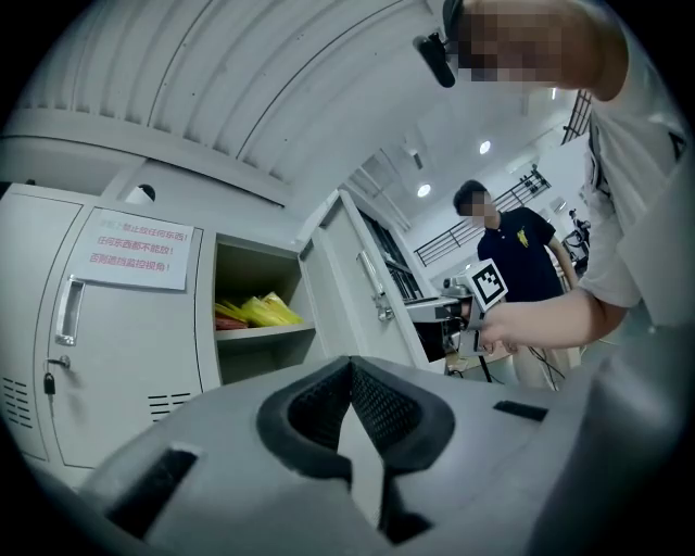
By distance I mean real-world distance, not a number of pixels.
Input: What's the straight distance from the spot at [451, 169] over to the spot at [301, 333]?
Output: 6.59 m
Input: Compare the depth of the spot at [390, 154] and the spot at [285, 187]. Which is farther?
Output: the spot at [390, 154]
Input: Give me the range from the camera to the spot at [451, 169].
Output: 4.42 m
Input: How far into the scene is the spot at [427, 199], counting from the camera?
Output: 5.45 m
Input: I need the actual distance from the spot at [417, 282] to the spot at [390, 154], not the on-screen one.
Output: 3.84 m
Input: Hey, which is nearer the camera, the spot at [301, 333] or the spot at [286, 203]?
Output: the spot at [301, 333]
